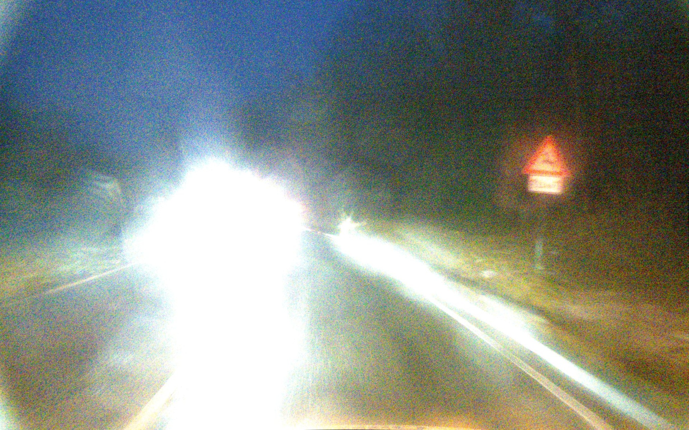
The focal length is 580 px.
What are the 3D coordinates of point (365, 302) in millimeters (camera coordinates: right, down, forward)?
(268, 1541, 10217)

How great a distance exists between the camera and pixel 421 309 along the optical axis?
969 cm

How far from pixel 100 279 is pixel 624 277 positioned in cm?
1171

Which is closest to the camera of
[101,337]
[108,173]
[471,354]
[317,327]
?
[471,354]

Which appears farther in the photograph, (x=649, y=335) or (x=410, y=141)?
(x=410, y=141)

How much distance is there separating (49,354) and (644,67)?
13821 mm

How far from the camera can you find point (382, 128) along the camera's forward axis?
27.2 metres

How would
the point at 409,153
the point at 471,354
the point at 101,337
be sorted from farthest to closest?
the point at 409,153 → the point at 101,337 → the point at 471,354

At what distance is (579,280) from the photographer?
1252 cm

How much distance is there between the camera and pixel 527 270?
44.8 ft

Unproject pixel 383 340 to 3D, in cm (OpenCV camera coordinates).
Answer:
(41, 153, 720)

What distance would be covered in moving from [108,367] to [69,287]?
668cm

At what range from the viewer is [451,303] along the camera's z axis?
10.4 meters

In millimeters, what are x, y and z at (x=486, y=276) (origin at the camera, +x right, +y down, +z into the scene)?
(3208, 1471, 13692)

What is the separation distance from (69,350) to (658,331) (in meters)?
7.49

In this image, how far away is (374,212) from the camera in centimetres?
3889

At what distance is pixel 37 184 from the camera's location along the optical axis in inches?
1946

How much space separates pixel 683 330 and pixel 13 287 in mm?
11808

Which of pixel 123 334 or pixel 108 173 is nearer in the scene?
pixel 123 334

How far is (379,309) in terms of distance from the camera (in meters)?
9.55

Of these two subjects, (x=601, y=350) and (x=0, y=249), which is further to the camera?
(x=0, y=249)

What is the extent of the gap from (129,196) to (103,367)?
78473mm

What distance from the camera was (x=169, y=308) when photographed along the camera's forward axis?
9.62 metres
